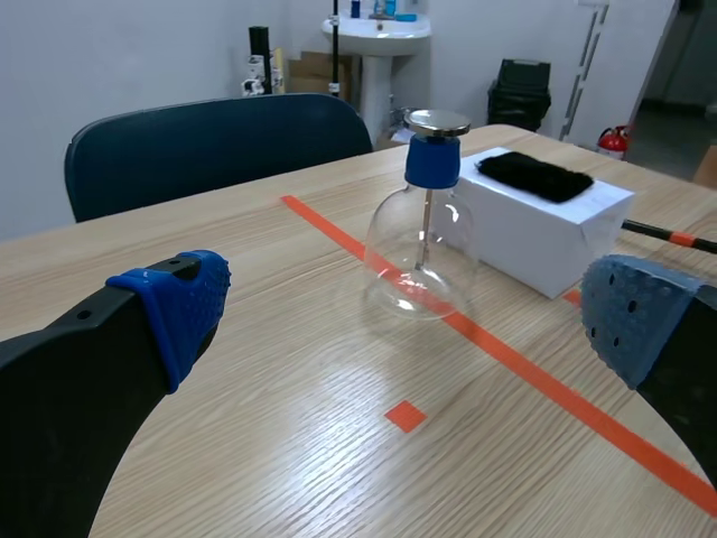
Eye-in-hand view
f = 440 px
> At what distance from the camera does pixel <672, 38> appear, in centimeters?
about 322.6 cm
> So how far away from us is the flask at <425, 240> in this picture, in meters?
about 0.325 m
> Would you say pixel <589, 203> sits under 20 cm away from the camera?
no
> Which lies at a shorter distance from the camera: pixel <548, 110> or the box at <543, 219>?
the box at <543, 219>
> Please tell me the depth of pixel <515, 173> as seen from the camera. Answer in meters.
about 0.415 m
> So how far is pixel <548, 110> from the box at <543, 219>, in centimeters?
about 222.2 cm
